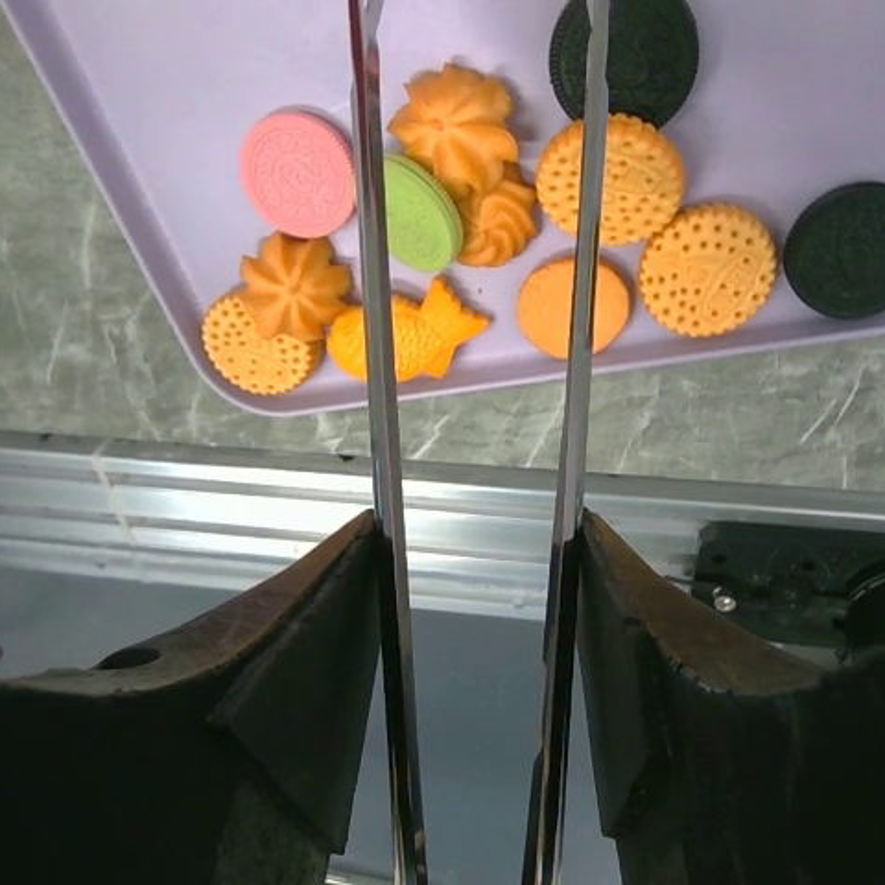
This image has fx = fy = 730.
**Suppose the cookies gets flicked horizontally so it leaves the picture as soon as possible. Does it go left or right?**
right

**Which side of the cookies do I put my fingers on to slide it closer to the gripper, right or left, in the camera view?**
right

